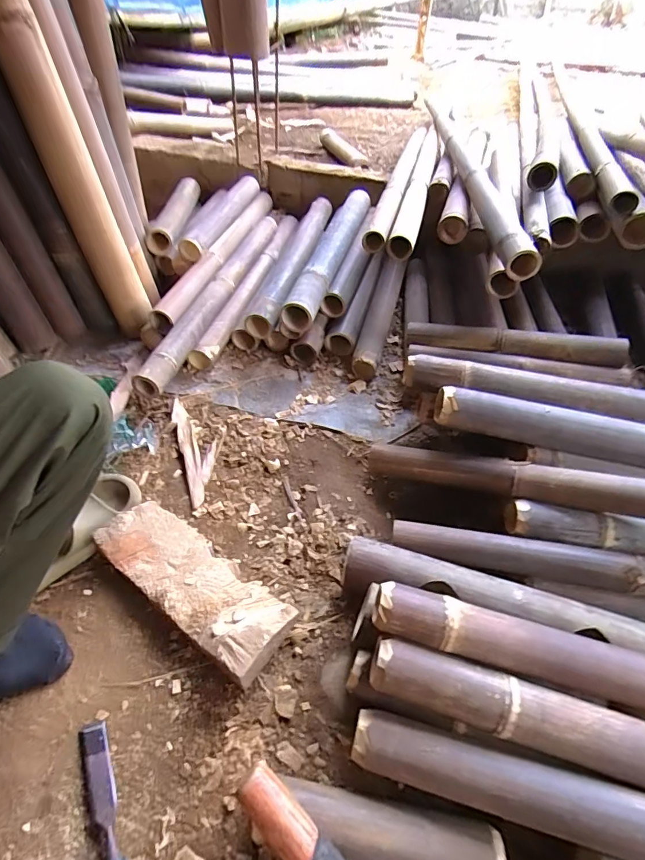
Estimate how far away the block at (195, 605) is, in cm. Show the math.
Opposite edges: (118, 514), (271, 656)
Real size ≈ 28.7 cm
Size in the image = √((271 - 118)² + (656 - 514)²) = 209 px
Focal length ≈ 450 px
Distance from the camera = focal length × real size / size in the image = 450 × 28.7 / 209 = 61.8 cm
